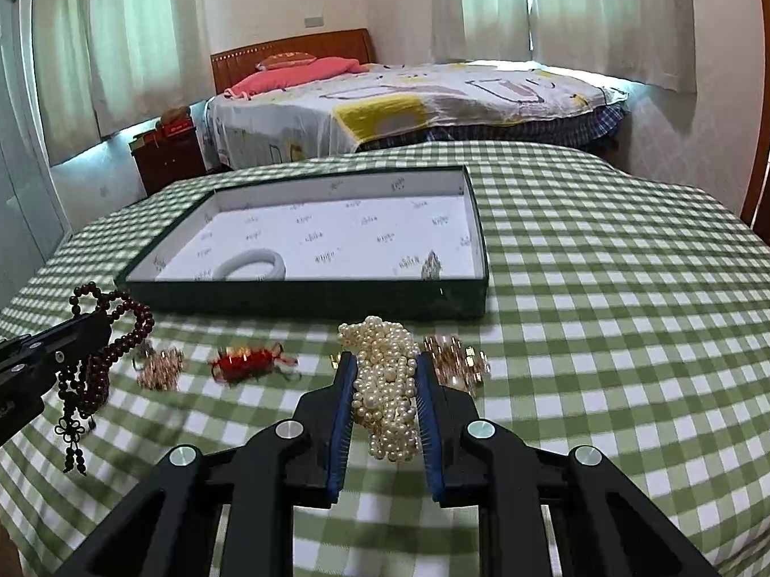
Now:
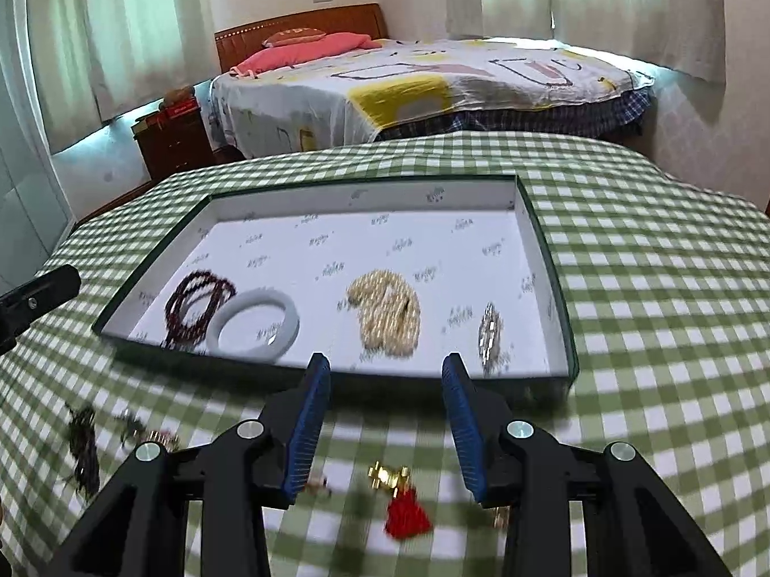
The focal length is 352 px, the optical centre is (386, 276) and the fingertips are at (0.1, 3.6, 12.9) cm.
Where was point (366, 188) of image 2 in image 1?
[343, 180]
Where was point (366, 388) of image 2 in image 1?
[335, 308]
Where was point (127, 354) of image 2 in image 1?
[144, 298]
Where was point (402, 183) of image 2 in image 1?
[371, 175]
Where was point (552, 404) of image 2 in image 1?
[478, 314]
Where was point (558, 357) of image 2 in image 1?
[478, 271]
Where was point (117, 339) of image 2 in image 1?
[140, 284]
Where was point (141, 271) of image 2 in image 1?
[157, 241]
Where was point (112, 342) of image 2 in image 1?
[133, 289]
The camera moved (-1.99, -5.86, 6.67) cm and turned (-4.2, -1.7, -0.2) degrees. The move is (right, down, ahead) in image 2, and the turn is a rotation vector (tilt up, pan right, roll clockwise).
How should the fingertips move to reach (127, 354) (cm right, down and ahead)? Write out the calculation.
Match in image 1: (144, 298)
Lens distortion: too large to triangulate
Estimated depth ≈ 20.9 cm
Right of the camera ≈ -19.8 cm
Down from the camera ≈ 5.9 cm
From the fingertips = (right, down, depth) - fingertips = (-19.8, 5.9, 20.9) - (0.1, 3.6, 12.9) = (-19.9, 2.3, 8.0) cm
Between the fingers? no
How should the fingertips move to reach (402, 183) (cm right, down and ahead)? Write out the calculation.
Match in image 1: (371, 175)
Lens distortion: small
With the camera's turn undone = (371, 175) rotated by (4.2, 1.7, 0.2) degrees = (382, 146)
Disparity in y = 146 - 183 = -37 px
Pixels from centre = 146 - 276 = -130 px
Depth = (focal length · move down - pixels from centre · move ahead) / disparity = (352 · (-5.86) - (-130) · 6.67) / (-37) = (-2062.72 - (-867.1)) / (-37) = -1195.62 / (-37) = 32.3 cm
Right of the camera ≈ 1.4 cm
Down from the camera ≈ -8.7 cm
From the fingertips = (right, down, depth) - fingertips = (1.4, -8.7, 32.3) - (0.1, 3.6, 12.9) = (1.3, -12.3, 19.4) cm
Between the fingers? no
